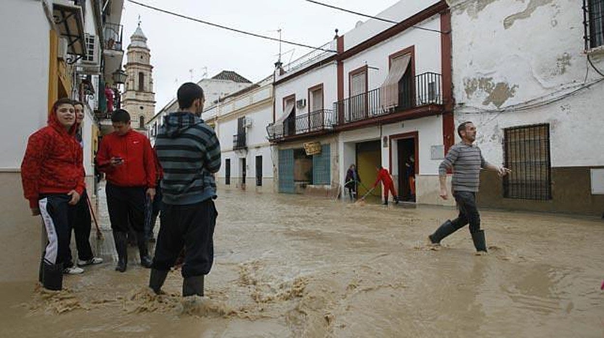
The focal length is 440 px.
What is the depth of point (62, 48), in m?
4.818
